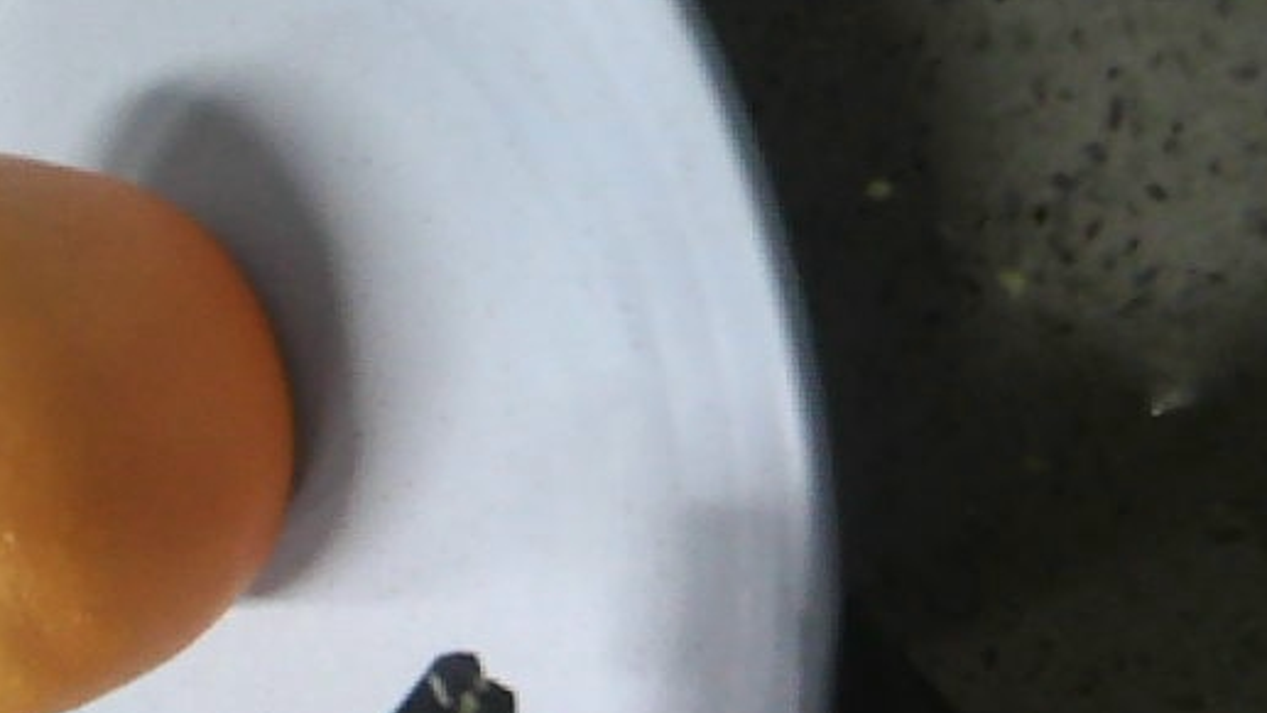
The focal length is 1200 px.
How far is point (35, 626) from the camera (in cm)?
13.6
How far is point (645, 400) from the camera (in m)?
0.14
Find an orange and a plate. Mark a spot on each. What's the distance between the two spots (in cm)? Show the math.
Orange: at (77, 412), depth ≈ 13.4 cm
Plate: at (420, 69), depth ≈ 14.8 cm
Offset across the image ≈ 5.5 cm
Depth offset = 14.8 − 13.4 = 1.4 cm
Straight-line distance = √(offset across the image² + depth offset²) = √(5.5² + 1.4²) = 5.7 cm
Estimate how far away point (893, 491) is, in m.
0.13
